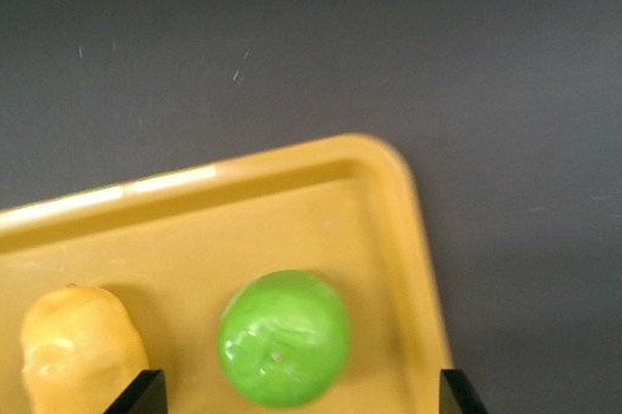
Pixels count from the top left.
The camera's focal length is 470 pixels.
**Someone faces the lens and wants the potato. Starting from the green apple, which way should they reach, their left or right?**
right

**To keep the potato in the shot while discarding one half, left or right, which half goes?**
right

